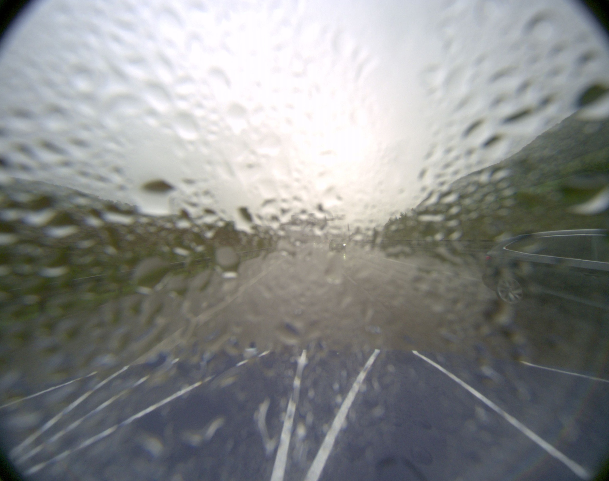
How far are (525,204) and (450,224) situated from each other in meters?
17.5

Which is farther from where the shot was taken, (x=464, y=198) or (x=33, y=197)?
(x=464, y=198)

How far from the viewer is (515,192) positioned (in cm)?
4785

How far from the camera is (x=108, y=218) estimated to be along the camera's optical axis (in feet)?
55.7

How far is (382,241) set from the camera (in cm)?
2989

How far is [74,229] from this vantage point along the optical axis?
41.5 feet

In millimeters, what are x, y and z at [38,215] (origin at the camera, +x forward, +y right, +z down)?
(12103, -15112, -1575)

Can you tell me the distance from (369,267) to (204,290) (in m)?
8.59

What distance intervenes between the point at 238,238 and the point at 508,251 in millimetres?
37501

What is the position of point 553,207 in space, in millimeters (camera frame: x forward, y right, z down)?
(34687, 40127, -5744)

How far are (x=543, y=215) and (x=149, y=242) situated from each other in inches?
2115

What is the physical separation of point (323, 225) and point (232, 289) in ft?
200

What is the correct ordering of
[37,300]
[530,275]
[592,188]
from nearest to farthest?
[530,275] → [37,300] → [592,188]

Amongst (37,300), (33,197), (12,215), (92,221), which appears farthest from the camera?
(33,197)

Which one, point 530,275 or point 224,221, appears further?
point 224,221

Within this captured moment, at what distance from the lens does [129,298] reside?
22.5ft

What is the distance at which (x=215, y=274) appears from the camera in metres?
11.3

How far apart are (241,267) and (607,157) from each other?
52.5 meters

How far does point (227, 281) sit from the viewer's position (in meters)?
9.07

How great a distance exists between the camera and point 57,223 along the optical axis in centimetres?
1234

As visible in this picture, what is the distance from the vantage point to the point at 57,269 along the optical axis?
8785mm

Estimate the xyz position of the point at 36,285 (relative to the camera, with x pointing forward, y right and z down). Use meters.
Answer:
(7.60, -9.57, 1.50)

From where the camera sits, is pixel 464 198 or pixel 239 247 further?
pixel 464 198
